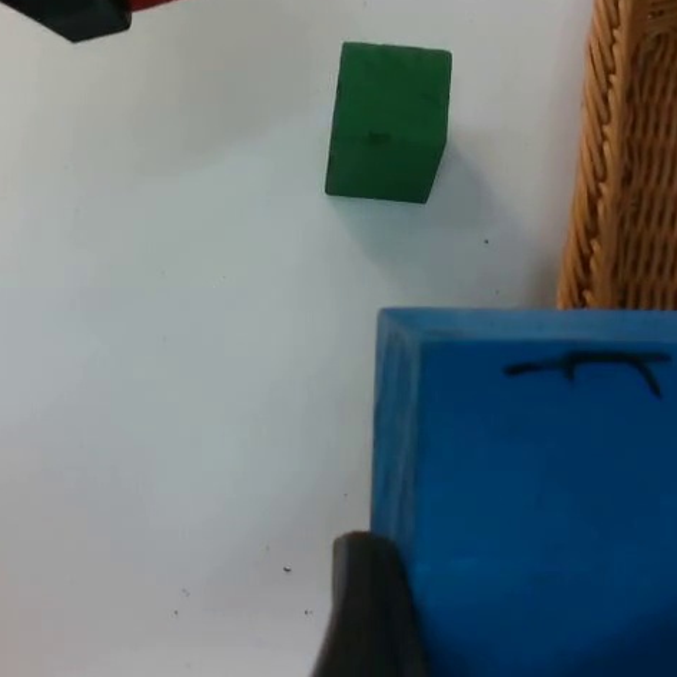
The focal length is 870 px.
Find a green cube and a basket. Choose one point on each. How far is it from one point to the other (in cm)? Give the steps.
Green cube: pixel (388, 136), depth ≈ 36.6 cm
Basket: pixel (634, 255), depth ≈ 39.1 cm
Gap in the image plane ≈ 12.2 cm
Depth gap = 39.1 − 36.6 = 2.5 cm
Distance = √(gap in the image plane² + depth gap²) = √(12.2² + 2.5²) = 12.5 cm
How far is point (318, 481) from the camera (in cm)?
36.5
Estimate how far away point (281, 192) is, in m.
0.414
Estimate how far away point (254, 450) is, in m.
0.370
